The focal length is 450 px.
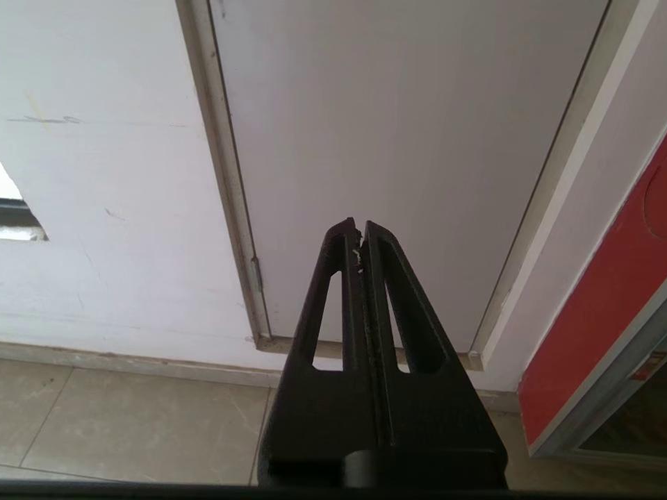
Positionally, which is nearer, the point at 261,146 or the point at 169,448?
the point at 261,146

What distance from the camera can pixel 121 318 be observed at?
112.2 cm

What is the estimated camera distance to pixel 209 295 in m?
1.016

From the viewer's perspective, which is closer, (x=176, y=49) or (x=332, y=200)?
(x=176, y=49)

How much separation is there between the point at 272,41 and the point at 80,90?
0.307m

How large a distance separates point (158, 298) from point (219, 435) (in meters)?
0.419

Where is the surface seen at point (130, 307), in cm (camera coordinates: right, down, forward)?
(-49.5, 14.0, 108.3)

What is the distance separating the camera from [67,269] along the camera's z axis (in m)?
0.998

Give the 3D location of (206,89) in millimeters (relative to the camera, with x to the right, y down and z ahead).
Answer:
(-193, -245, 680)

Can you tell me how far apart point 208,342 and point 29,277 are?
1.462 ft

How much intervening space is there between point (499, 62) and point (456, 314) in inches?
22.52

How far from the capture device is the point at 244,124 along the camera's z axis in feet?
2.377

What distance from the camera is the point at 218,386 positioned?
1.277m

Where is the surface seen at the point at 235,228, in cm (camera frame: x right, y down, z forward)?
(-19.2, -4.3, 88.1)

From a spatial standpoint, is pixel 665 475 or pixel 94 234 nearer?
pixel 94 234

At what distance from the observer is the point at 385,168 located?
76.2 cm

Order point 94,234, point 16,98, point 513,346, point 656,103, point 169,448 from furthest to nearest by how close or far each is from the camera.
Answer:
1. point 169,448
2. point 513,346
3. point 94,234
4. point 16,98
5. point 656,103

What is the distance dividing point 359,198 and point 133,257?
0.504 m

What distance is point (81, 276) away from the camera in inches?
39.75

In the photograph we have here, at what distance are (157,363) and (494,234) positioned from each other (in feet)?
3.136

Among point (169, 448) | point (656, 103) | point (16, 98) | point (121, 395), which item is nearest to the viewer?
point (656, 103)

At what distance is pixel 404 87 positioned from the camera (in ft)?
2.158

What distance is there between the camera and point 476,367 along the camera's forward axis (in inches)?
43.78
